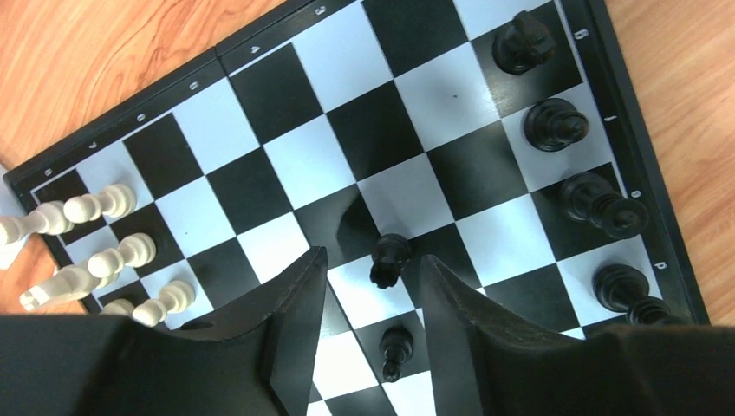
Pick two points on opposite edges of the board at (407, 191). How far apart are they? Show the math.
Actual size ≈ 27.6 cm
Edge pixels: (86, 298), (640, 114)
Apparent size = √((640 - 86)² + (298 - 114)²) = 584 px
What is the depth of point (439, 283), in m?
0.10
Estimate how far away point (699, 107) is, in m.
0.15
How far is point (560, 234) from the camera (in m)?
0.15
